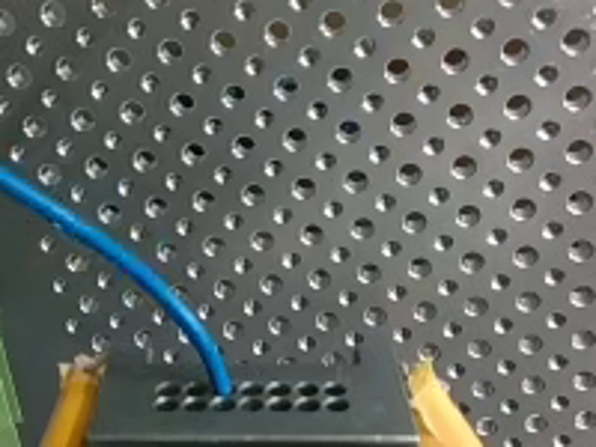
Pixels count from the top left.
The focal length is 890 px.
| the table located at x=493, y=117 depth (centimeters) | 33.4 |
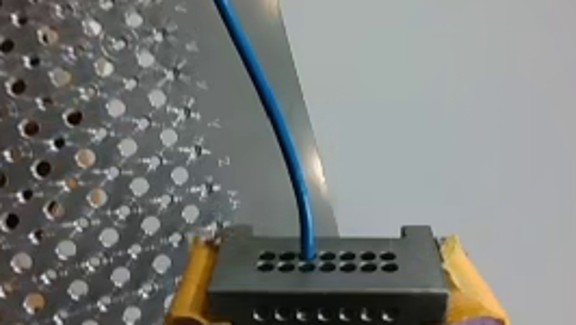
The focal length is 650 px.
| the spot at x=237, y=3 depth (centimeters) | 33.3 |
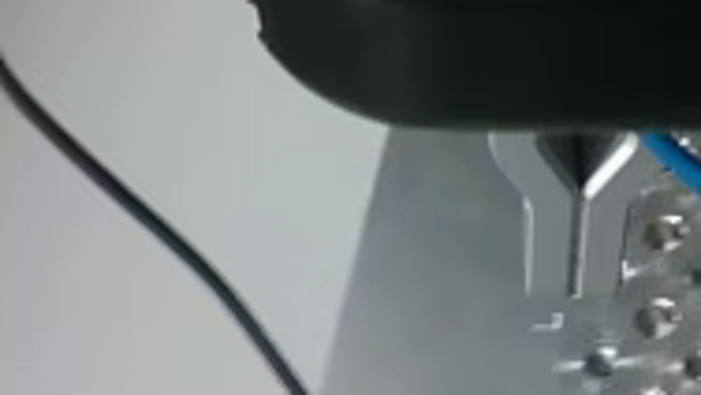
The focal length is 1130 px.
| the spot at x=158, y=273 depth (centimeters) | 111.5 |
